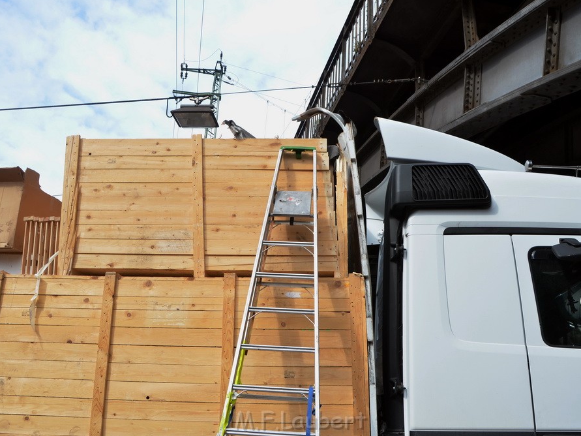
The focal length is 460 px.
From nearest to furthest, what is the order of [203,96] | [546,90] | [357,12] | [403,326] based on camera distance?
[403,326] < [546,90] < [203,96] < [357,12]

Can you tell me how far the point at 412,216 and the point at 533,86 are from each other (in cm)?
383

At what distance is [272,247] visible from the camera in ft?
12.9

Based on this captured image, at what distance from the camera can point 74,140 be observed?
4.28 metres

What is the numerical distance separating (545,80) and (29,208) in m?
6.89

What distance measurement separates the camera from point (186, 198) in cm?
408

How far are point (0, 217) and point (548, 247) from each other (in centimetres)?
646

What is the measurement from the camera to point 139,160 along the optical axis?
421 centimetres

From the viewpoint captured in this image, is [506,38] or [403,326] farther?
[506,38]

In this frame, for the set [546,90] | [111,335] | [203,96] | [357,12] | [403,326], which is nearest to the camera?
[403,326]

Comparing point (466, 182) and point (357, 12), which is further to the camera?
point (357, 12)

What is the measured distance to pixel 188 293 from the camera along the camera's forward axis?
3.65 m

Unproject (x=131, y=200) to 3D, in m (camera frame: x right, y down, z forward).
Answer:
(-1.41, -0.15, 4.10)

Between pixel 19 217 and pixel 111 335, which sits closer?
pixel 111 335

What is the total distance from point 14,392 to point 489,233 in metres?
3.66

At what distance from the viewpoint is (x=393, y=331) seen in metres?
3.03

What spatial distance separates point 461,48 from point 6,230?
9.27 m

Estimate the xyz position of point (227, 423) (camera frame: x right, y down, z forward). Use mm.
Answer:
(-364, 1197, 2680)

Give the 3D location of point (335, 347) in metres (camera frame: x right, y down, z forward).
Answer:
(0.34, 0.97, 3.44)

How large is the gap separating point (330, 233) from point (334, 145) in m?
1.21

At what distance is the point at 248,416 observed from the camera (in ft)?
10.9

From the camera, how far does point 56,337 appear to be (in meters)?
3.63

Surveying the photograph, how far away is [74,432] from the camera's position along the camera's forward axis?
11.2ft
